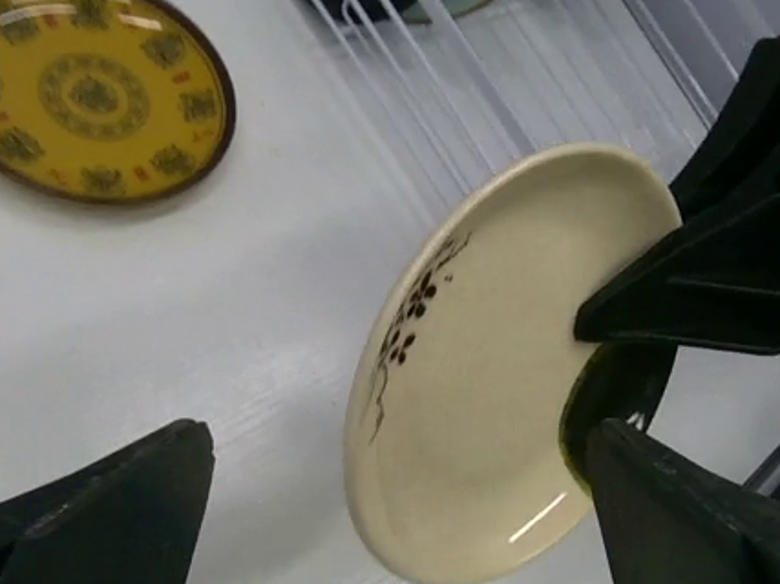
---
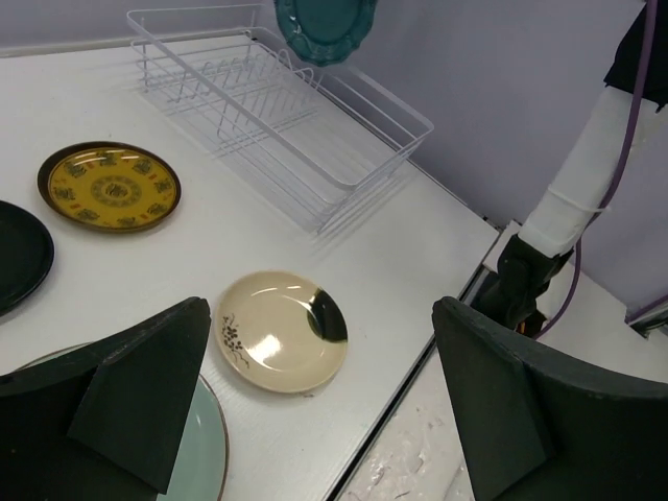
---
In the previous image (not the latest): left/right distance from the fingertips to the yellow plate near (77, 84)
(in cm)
18 centimeters left
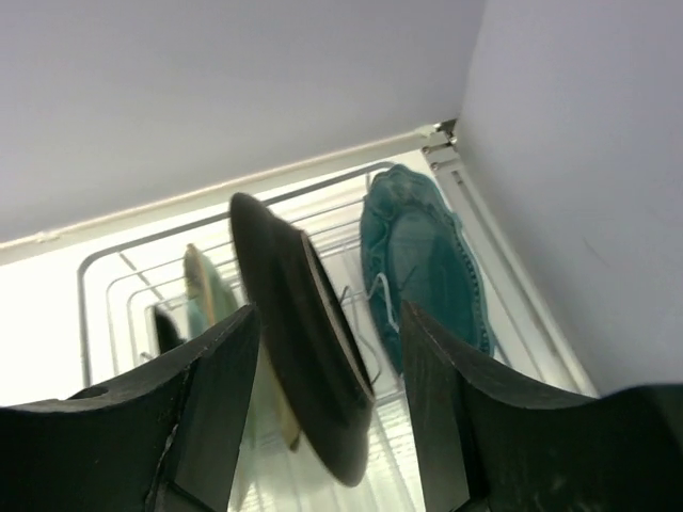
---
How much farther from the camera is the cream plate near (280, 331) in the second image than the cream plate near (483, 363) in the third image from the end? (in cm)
23 centimeters
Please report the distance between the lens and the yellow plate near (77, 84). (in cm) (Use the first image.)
38 centimeters
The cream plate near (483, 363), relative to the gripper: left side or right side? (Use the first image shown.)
right
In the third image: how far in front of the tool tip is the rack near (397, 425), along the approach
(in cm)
5 centimeters
